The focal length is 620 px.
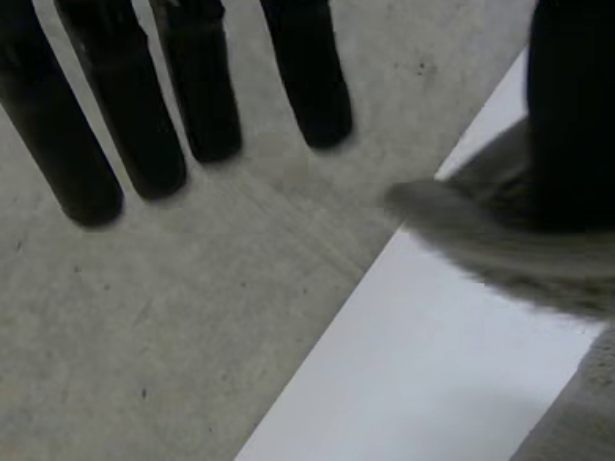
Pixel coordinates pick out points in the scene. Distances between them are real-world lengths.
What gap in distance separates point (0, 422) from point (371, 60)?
0.478 m

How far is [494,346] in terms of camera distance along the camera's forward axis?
1.059 feet

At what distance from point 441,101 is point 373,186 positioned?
4.75 inches

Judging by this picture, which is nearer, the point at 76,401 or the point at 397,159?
the point at 76,401

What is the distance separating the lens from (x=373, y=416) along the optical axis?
379 mm

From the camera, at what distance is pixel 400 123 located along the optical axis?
0.633m

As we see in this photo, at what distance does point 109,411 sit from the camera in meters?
0.516

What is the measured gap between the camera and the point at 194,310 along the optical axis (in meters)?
0.548

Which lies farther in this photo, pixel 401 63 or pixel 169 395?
pixel 401 63

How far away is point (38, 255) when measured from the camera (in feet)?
1.687

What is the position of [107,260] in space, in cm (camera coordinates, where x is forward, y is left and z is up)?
(53.1, 17.4, -2.6)

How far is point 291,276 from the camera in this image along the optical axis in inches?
22.82

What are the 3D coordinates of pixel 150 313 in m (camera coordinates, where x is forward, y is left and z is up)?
(0.537, 0.139, -0.074)

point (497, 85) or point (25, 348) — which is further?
point (497, 85)

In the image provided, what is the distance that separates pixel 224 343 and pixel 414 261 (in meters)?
0.186

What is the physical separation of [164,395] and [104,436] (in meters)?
0.060

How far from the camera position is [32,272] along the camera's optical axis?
511mm
